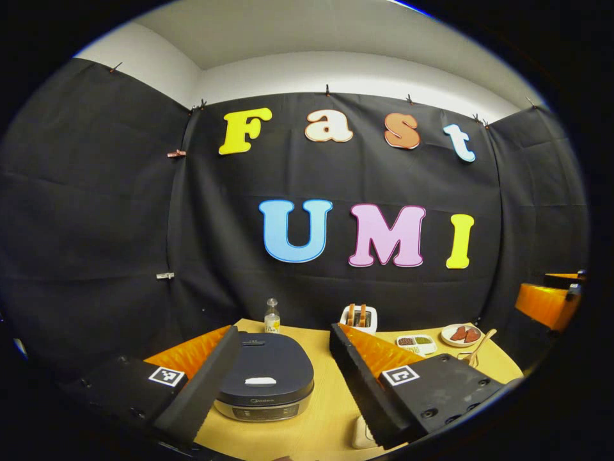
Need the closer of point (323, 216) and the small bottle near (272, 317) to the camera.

Pretty sure it's the small bottle near (272, 317).

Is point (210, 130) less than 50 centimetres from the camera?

No

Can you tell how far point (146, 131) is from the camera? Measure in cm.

About 68.3 centimetres from the camera.

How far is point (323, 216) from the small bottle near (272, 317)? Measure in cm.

Roughly 52.8 centimetres in a straight line.

